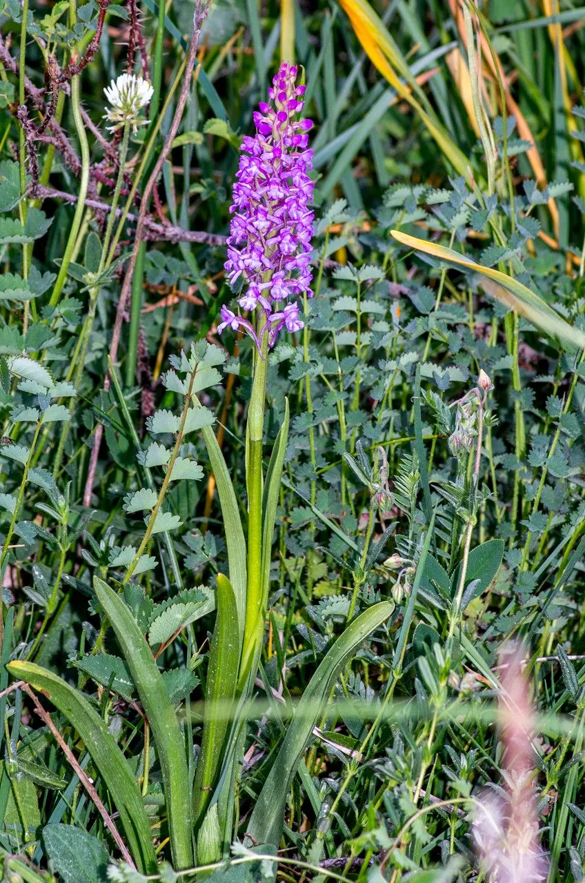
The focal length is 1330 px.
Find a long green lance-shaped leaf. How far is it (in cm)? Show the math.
Location: (267, 545)
Edges: (241, 685), (285, 399)
Apparent span = √((285 - 241)² + (685 - 399)²) = 289 px
Real span ≈ 11.1 cm
Distance from the camera = focal length · real span / apparent span = 1330 · 11.1 / 289 = 51.1 cm
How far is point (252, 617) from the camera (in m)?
0.497
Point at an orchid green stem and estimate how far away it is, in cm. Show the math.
Location: (255, 508)
Edges: (242, 680), (263, 317)
Apparent span = √((263 - 242)² + (680 - 317)²) = 364 px
Real span ≈ 13.6 cm
Distance from the camera = focal length · real span / apparent span = 1330 · 13.6 / 364 = 49.7 cm
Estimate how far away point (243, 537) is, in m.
0.505
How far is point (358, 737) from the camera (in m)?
0.526
